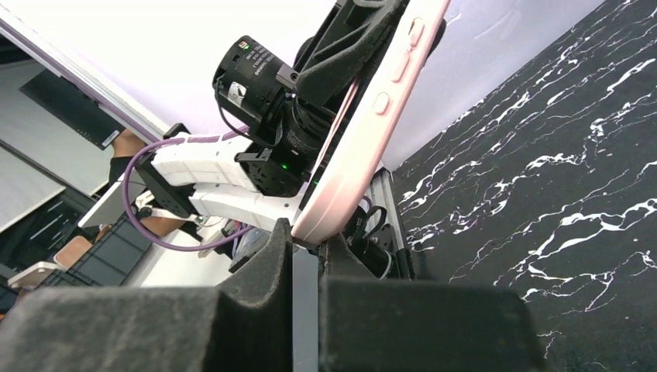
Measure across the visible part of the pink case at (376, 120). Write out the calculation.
Actual size ≈ 1.2 cm
Opposite edges: (356, 110), (393, 129)
Apparent size = √((393 − 356)² + (129 − 110)²) = 42 px
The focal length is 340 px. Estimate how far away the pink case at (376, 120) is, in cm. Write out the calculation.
Depth = focal length × actual size / apparent size = 340 × 1.2 / 42 = 9.7 cm
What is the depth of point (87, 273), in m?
2.079
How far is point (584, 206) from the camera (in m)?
0.332
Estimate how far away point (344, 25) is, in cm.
21.1
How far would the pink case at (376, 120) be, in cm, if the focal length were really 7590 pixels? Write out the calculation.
Depth = focal length × actual size / apparent size = 7590 × 1.2 / 42 = 216.9 cm
